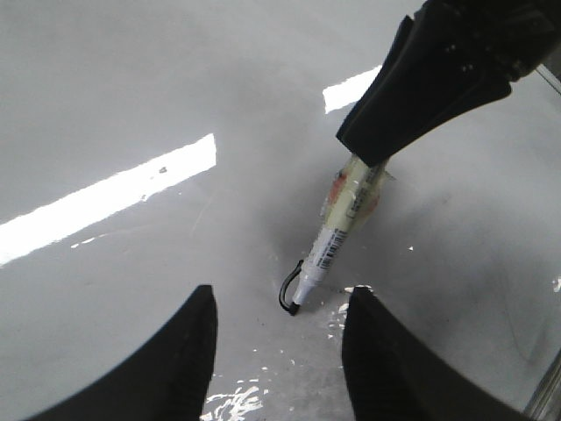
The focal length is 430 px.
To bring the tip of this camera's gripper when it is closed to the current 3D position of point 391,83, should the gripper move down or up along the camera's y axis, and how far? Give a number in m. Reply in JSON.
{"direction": "up", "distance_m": 0.077}

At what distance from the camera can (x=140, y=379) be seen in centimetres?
7.0

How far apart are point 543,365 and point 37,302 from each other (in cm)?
31.7

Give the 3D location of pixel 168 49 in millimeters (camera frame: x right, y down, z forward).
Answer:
(-82, -104, 316)

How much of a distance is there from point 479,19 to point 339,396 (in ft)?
0.63

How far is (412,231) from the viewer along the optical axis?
12.46 inches

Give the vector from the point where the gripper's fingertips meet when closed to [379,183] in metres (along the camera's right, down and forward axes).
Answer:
(0.049, -0.038, 0.098)

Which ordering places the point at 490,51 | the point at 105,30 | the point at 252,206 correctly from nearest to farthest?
the point at 490,51 → the point at 252,206 → the point at 105,30

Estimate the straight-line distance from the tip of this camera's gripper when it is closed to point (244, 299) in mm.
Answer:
127

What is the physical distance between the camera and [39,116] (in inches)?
9.81

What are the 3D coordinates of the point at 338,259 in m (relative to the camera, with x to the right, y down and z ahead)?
(0.037, 0.042, 0.277)

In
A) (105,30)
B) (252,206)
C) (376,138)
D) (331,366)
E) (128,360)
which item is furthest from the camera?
(105,30)

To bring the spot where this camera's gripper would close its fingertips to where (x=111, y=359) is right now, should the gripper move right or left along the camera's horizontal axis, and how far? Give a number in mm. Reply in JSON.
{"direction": "left", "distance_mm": 78}

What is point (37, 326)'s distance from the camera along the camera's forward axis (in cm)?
19.7

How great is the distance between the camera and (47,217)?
8.77 inches

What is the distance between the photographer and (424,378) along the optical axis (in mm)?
73

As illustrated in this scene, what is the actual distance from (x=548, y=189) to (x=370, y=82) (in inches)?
8.08

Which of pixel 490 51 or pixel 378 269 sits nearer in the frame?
pixel 490 51

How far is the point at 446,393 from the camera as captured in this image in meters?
0.07

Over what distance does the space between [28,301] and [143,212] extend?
69 mm

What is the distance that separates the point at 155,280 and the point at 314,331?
0.09 meters

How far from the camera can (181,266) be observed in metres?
0.24

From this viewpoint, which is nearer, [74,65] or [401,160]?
[74,65]

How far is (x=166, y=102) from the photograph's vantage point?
29.0cm

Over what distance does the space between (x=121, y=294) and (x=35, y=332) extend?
39 mm

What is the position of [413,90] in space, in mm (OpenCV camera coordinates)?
(52, -40, 172)

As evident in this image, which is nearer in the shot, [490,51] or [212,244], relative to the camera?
[490,51]
